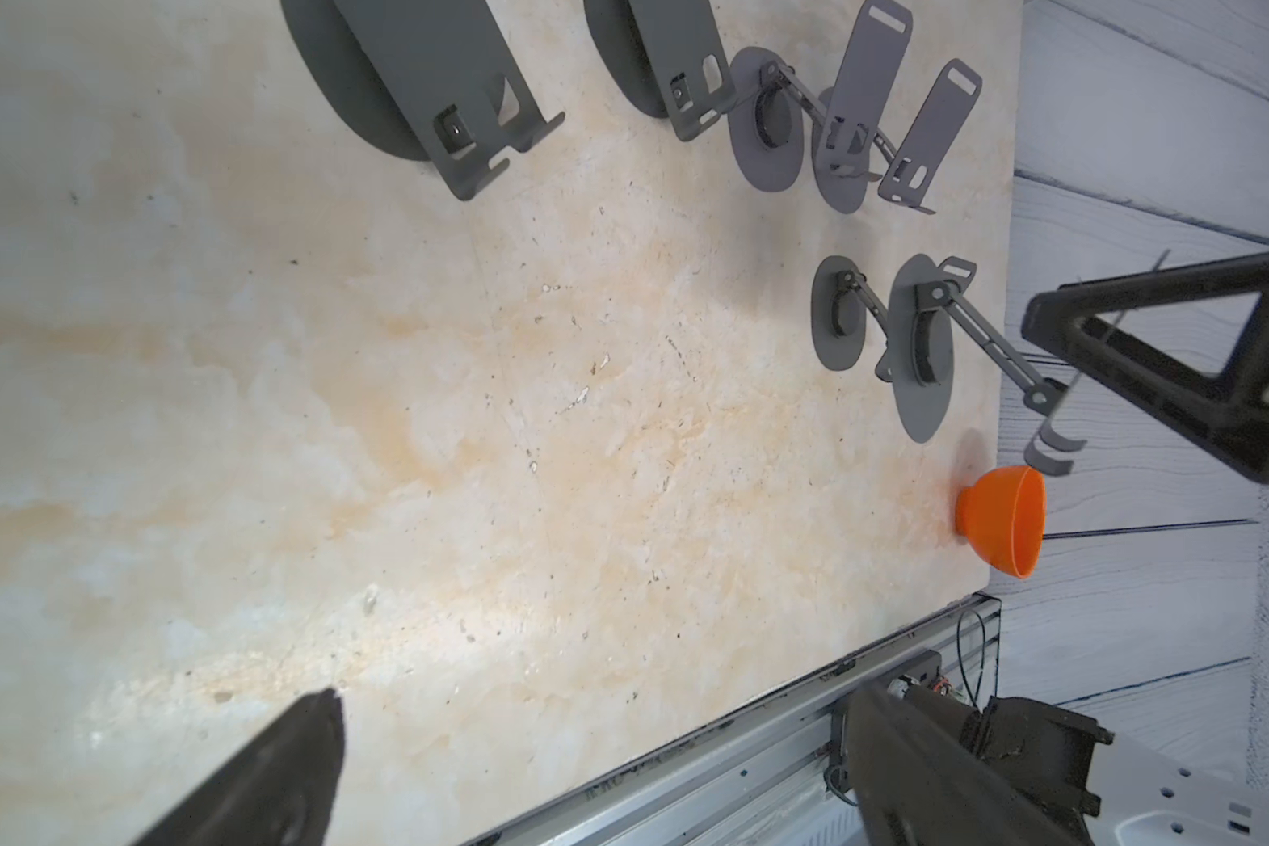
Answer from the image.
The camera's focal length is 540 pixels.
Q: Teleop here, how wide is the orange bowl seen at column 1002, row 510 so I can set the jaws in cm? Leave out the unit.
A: 9.3
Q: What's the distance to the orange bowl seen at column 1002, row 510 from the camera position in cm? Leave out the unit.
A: 53.9
